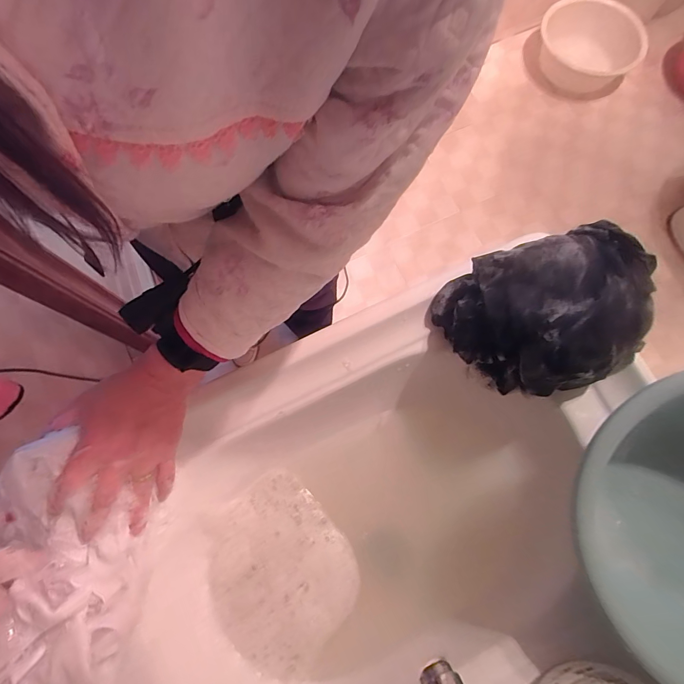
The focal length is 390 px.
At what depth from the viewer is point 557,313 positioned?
34.7 centimetres

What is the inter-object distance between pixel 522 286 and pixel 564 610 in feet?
1.097

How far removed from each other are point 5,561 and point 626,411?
501mm

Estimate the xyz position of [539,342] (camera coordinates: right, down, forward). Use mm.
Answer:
(180, 1, 353)

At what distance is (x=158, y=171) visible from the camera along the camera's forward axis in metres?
0.187

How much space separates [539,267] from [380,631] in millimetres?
414

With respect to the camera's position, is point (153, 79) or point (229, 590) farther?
point (229, 590)

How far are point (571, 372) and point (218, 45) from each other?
349mm

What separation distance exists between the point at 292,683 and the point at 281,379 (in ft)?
1.090

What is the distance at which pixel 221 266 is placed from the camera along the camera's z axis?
32.2cm

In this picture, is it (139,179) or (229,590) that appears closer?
(139,179)

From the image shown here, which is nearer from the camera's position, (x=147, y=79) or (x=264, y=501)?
(x=147, y=79)

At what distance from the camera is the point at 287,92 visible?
0.558 feet

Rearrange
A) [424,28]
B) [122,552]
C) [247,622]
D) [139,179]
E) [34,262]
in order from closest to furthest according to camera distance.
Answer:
[424,28] < [139,179] < [122,552] < [247,622] < [34,262]

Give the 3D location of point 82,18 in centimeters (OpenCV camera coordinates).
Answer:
(-9.0, -11.3, 13.5)

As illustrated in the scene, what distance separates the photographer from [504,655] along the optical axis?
36.7cm

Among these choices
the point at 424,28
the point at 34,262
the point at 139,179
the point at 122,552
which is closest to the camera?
the point at 424,28

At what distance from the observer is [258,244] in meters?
0.286

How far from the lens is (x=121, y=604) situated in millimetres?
360

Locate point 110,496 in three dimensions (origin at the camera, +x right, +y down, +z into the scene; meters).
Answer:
(-0.206, 0.137, 0.345)

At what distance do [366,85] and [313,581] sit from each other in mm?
477

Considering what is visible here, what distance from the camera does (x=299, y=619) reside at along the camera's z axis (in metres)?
0.436

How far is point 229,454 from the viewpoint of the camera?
0.427m
